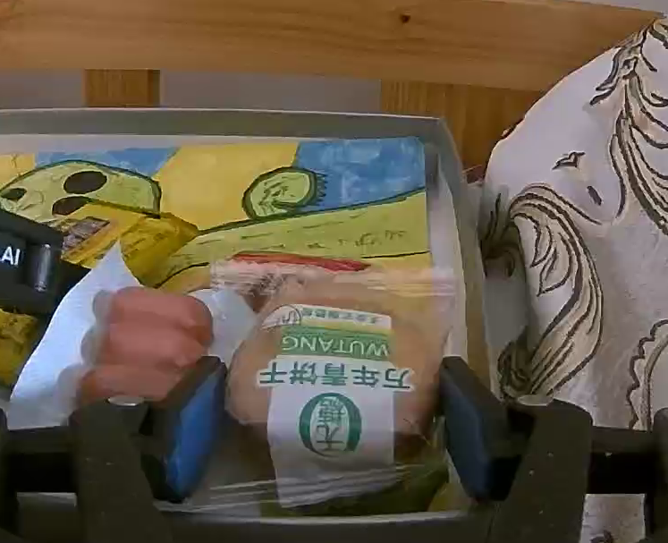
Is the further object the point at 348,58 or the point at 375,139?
the point at 348,58

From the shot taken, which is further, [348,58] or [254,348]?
[348,58]

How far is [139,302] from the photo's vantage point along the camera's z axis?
17.4cm

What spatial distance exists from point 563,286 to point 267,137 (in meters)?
0.206

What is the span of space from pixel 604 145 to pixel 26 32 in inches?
14.33

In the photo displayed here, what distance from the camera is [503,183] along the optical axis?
0.848ft

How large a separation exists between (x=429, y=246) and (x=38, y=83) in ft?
0.957

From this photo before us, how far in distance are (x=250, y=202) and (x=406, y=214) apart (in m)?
0.075

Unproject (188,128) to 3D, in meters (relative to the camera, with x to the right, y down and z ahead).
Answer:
(-0.080, -0.077, 0.353)

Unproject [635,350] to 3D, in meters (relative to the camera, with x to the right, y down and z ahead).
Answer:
(0.090, 0.025, 0.186)

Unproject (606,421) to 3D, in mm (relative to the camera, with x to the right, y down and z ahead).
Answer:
(72, 41, 164)

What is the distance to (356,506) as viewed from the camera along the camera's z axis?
0.129 meters

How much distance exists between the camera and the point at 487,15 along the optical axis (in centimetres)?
35.4

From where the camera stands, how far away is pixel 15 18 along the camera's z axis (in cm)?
39.0

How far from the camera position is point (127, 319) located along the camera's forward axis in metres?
0.172

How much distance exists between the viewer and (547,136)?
10.22 inches

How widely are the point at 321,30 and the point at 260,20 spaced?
0.037 meters

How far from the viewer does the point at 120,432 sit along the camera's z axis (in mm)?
85

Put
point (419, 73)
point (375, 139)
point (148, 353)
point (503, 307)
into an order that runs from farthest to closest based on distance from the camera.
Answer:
point (419, 73) → point (375, 139) → point (503, 307) → point (148, 353)

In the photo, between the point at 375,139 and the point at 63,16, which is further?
the point at 63,16

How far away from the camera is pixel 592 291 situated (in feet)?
0.633

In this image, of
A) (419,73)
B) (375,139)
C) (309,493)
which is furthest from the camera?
(419,73)

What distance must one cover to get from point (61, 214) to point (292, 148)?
0.126 meters
